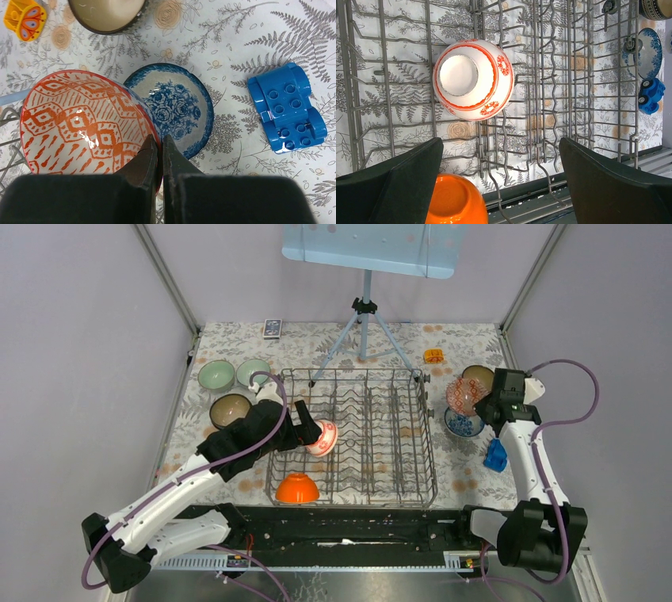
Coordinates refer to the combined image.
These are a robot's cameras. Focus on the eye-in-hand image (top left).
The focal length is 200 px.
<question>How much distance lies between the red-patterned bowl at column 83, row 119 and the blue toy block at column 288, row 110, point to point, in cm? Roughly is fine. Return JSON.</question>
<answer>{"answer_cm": 20}</answer>
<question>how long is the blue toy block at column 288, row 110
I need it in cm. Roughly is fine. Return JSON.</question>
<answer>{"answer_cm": 9}</answer>
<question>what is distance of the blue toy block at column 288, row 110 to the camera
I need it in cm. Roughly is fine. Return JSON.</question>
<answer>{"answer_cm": 21}</answer>
